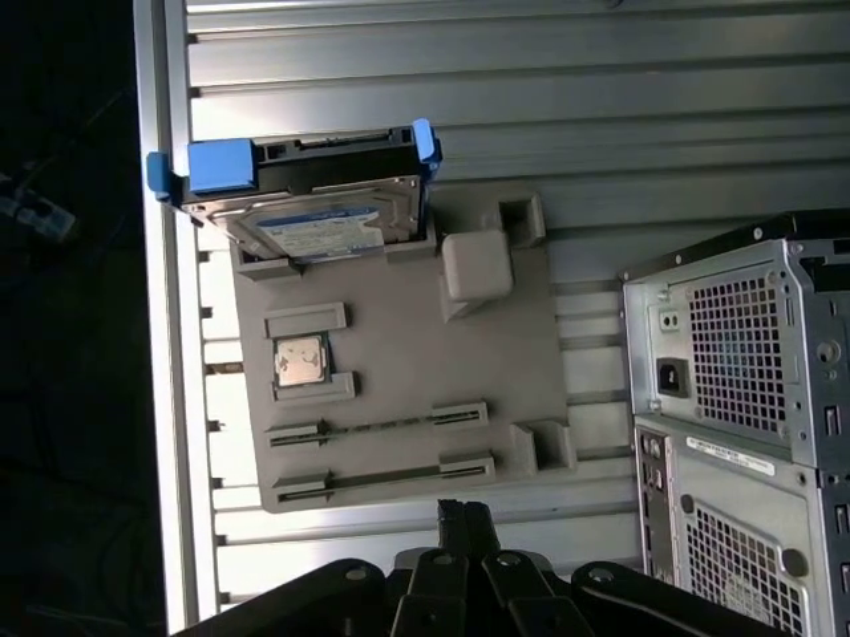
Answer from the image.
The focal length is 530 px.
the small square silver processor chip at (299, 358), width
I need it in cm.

3.3

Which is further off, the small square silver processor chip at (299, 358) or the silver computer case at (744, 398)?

small square silver processor chip

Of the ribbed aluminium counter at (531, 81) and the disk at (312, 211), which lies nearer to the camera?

disk

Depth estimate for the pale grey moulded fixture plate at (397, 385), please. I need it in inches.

14.3

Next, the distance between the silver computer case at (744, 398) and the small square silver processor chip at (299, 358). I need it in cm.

26.2

